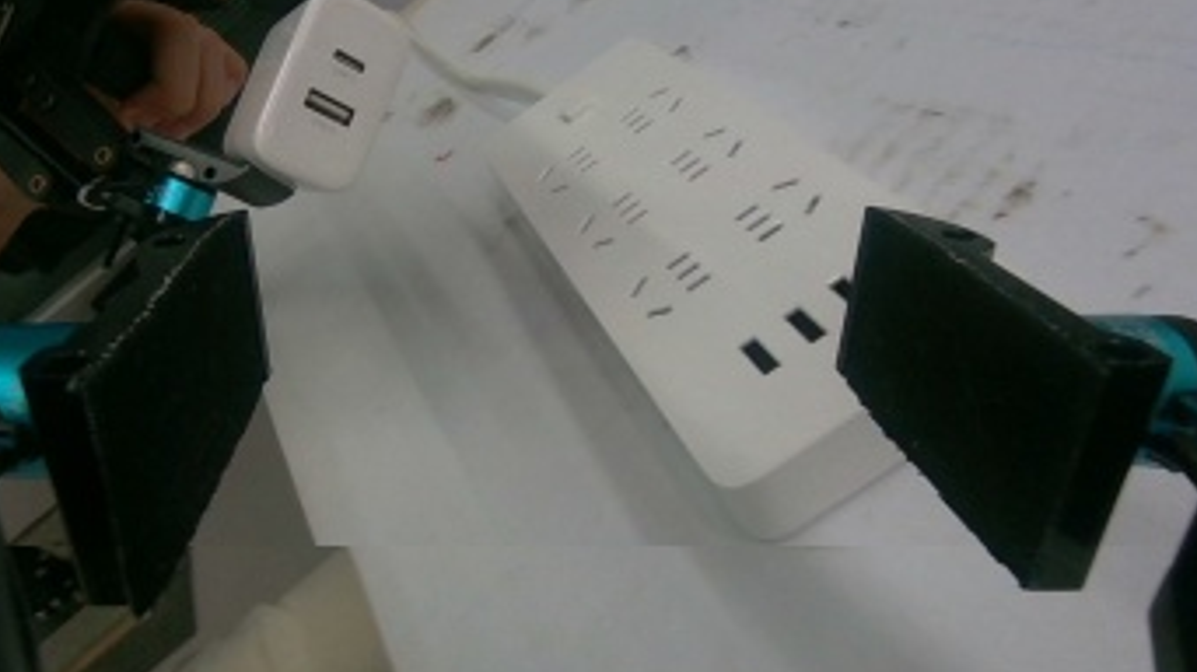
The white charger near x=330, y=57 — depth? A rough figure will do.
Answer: 181 millimeters.
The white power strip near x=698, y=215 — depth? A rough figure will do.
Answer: 242 millimeters.
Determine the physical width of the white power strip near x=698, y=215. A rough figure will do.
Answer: 84 millimeters.
